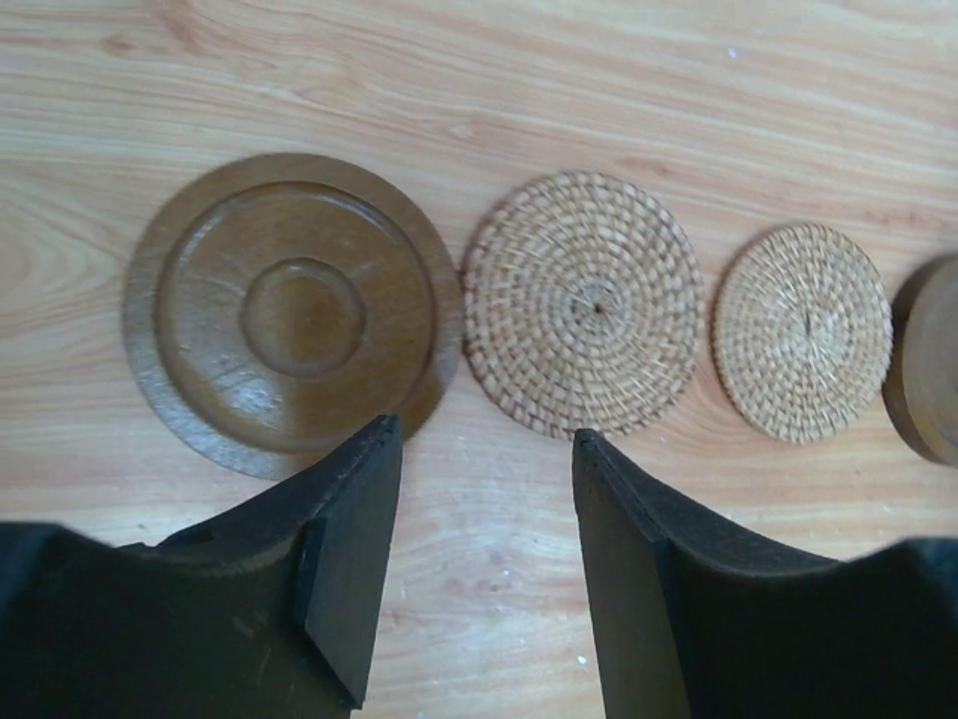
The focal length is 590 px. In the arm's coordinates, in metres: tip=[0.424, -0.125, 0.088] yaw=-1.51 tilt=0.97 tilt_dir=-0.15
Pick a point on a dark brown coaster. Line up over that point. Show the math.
Dark brown coaster: at (922, 378)
Spot straight below the gripper: (431, 425)
Error right in the picture: about 0.237 m
Error up in the picture: about 0.026 m
Picture right, in the arm's axes = (cos(yaw), sin(yaw)) = (cos(-1.51), sin(-1.51)) = (0.061, -0.998)
Picture up, in the arm's axes = (-sin(yaw), cos(yaw)) = (0.998, 0.061)
Move = error right * picture right + error up * picture up = 0.237 * (0.061, -0.998) + 0.026 * (0.998, 0.061) = (0.040, -0.235) m
Target = tip + move = (0.424, -0.125) + (0.040, -0.235) = (0.464, -0.360) m
Distance to move = sqrt(0.040^2 + (-0.235)^2) = 0.238 m
Lined up before moving (within 0.02 m)? 0.238 >= 0.02, so no
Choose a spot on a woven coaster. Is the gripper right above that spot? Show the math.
Woven coaster: at (803, 313)
Spot straight below the gripper: (431, 425)
Error right in the picture: about 0.166 m
Error up in the picture: about 0.052 m
Picture right, in the arm's axes = (cos(yaw), sin(yaw)) = (cos(-1.51), sin(-1.51)) = (0.061, -0.998)
Picture up, in the arm's axes = (-sin(yaw), cos(yaw)) = (0.998, 0.061)
Move = error right * picture right + error up * picture up = 0.166 * (0.061, -0.998) + 0.052 * (0.998, 0.061) = (0.062, -0.162) m
Target = tip + move = (0.424, -0.125) + (0.062, -0.162) = (0.486, -0.287) m
Distance to move = sqrt(0.062^2 + (-0.162)^2) = 0.173 m
Lined up (within 0.02 m)? 0.173 >= 0.02, so no
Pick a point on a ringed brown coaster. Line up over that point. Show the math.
Ringed brown coaster: at (294, 300)
Spot straight below the gripper: (431, 425)
Error right in the picture: about -0.051 m
Error up in the picture: about 0.041 m
Picture right, in the arm's axes = (cos(yaw), sin(yaw)) = (cos(-1.51), sin(-1.51)) = (0.061, -0.998)
Picture up, in the arm's axes = (-sin(yaw), cos(yaw)) = (0.998, 0.061)
Move = error right * picture right + error up * picture up = -0.051 * (0.061, -0.998) + 0.041 * (0.998, 0.061) = (0.038, 0.053) m
Target = tip + move = (0.424, -0.125) + (0.038, 0.053) = (0.462, -0.072) m
Distance to move = sqrt(0.038^2 + 0.053^2) = 0.065 m
Lined up before moving (within 0.02 m)? 0.065 >= 0.02, so no
